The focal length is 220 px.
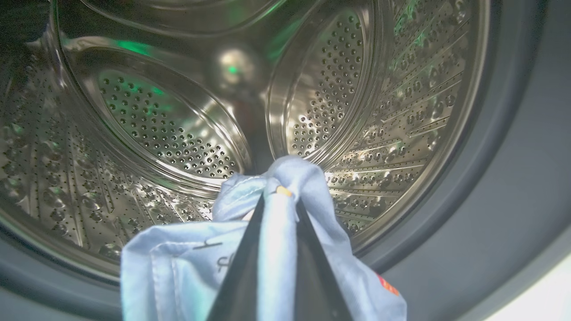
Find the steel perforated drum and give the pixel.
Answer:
(169, 125)

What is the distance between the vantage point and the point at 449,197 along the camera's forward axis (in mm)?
143

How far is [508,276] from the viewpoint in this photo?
0.101 m

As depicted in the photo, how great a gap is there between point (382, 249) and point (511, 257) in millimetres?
86

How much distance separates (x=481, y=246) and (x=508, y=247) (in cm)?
1.4

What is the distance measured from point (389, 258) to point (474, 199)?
0.076m

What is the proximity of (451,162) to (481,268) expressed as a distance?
0.216 ft

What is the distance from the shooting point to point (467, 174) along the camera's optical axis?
13.3cm

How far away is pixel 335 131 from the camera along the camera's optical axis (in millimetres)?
388

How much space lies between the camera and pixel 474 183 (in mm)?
129

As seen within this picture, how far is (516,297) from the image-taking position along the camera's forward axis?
0.096 m

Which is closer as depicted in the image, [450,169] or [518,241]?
[518,241]

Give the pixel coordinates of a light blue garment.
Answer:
[178,263]

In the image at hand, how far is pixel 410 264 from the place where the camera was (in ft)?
0.504

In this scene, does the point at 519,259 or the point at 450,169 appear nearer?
the point at 519,259

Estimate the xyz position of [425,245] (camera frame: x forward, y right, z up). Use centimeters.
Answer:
(15.0, 10.0, -6.4)

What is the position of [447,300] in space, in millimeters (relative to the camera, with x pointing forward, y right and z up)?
(122, 96, -86)

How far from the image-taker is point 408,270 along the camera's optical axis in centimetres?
15.3
